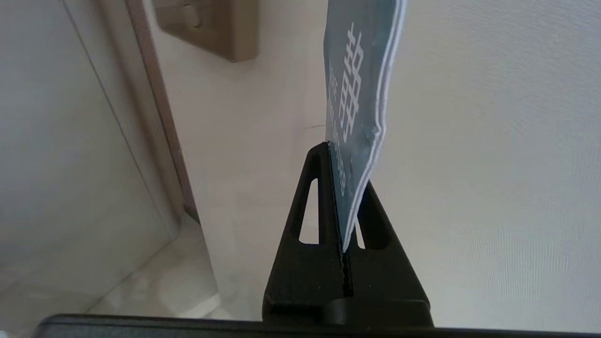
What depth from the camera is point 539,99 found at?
0.157 meters

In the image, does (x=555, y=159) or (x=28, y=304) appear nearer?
(x=555, y=159)

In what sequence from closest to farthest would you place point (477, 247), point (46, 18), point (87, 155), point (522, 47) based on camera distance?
point (522, 47)
point (477, 247)
point (46, 18)
point (87, 155)

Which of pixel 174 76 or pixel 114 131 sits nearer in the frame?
pixel 174 76

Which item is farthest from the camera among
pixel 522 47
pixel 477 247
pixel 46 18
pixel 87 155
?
pixel 87 155

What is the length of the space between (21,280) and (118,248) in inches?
8.64

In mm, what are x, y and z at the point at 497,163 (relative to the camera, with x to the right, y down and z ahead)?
(124, -3, 188)

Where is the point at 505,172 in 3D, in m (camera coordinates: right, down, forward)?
(0.130, 0.003, 0.190)

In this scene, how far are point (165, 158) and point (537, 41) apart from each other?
85.8 centimetres

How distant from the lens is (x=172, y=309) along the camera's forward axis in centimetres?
89.0

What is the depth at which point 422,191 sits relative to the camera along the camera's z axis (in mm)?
231

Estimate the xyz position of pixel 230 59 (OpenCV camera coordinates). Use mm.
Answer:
(-49, -77, 217)

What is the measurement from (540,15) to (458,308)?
0.883ft

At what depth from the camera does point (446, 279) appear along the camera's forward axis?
28.1 cm

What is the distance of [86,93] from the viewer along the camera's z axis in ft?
1.941

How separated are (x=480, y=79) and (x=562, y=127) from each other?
0.050 m

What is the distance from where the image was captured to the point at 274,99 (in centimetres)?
24.8

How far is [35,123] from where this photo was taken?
545mm

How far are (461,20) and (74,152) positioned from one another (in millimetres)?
725

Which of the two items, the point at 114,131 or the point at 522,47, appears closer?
the point at 522,47

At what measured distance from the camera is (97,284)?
2.773 feet

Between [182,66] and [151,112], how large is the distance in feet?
1.723

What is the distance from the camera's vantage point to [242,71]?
0.810 feet
